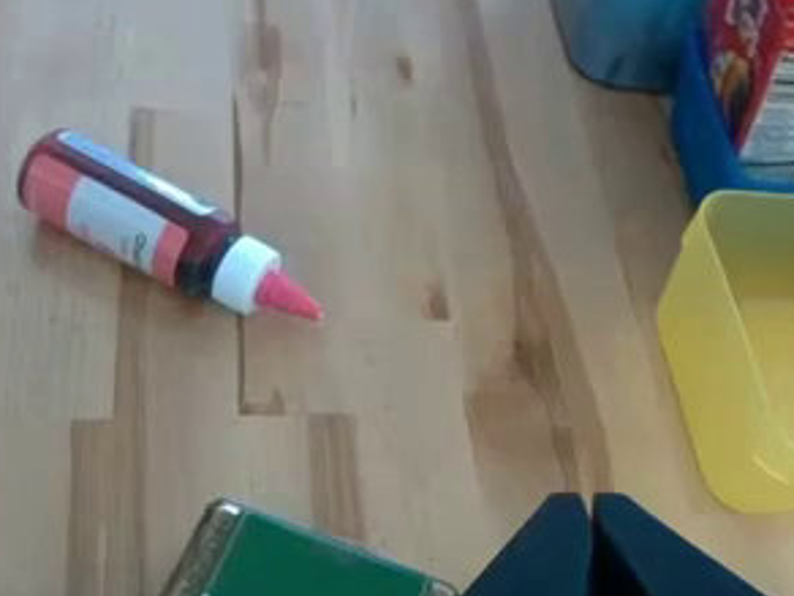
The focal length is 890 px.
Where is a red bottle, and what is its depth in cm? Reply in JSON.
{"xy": [88, 191], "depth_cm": 32.2}
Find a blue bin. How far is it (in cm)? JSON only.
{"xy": [700, 126], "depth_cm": 44.1}
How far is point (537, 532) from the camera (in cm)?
9.4
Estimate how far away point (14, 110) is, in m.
0.372
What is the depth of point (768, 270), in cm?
41.7
